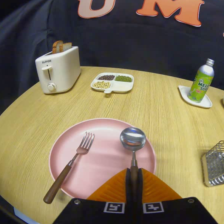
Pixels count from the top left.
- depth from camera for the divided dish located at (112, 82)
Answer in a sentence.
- In this image, the depth of the divided dish located at (112, 82) is roughly 46.8 centimetres.
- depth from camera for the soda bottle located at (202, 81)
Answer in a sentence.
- In this image, the depth of the soda bottle located at (202, 81) is roughly 33.0 centimetres.
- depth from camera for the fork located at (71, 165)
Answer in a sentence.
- In this image, the depth of the fork located at (71, 165) is roughly 20.0 centimetres.
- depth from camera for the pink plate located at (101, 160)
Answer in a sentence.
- In this image, the depth of the pink plate located at (101, 160) is roughly 22.8 centimetres.
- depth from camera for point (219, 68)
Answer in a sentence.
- In this image, the depth of point (219, 68) is roughly 49.4 centimetres.
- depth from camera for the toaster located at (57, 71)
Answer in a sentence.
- In this image, the depth of the toaster located at (57, 71) is roughly 36.8 centimetres.
